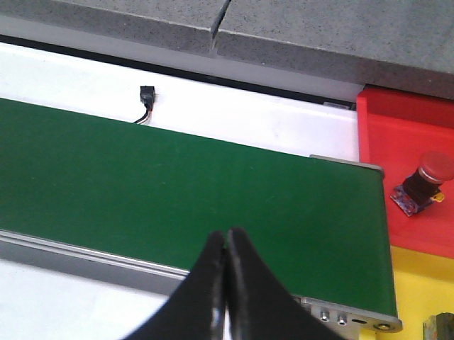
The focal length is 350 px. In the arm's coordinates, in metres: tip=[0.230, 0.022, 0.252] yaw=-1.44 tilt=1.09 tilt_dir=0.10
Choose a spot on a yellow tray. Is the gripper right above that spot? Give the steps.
Yellow tray: pixel (423, 290)
Going straight down, the gripper lands: below the picture
Error right in the picture ≈ 0.204 m
Error up in the picture ≈ 0.085 m
Picture right, in the arm's axes = (cos(yaw), sin(yaw)) = (cos(-1.44), sin(-1.44)) = (0.130, -0.991)
Picture up, in the arm's axes = (-sin(yaw), cos(yaw)) = (0.991, 0.130)
Move = error right × picture right + error up × picture up = 0.204 × (0.130, -0.991) + 0.085 × (0.991, 0.130) = (0.111, -0.191) m
Target = tip + move = (0.230, 0.022) + (0.111, -0.191) = (0.341, -0.169) m
Length of the move = √(0.111² + (-0.191)²) = 0.221 m
Lined up (within 0.02 m)? 0.221 ≥ 0.02, so no
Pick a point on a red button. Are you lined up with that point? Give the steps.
Red button: pixel (424, 181)
Going straight down, the gripper lands: below the picture
Error right in the picture ≈ 0.215 m
Error up in the picture ≈ 0.179 m
Picture right, in the arm's axes = (cos(yaw), sin(yaw)) = (cos(-1.44), sin(-1.44)) = (0.130, -0.991)
Picture up, in the arm's axes = (-sin(yaw), cos(yaw)) = (0.991, 0.130)
Move = error right × picture right + error up × picture up = 0.215 × (0.130, -0.991) + 0.179 × (0.991, 0.130) = (0.205, -0.190) m
Target = tip + move = (0.230, 0.022) + (0.205, -0.190) = (0.435, -0.168) m
Length of the move = √(0.205² + (-0.190)²) = 0.280 m
Lined up (within 0.02 m)? 0.280 ≥ 0.02, so no
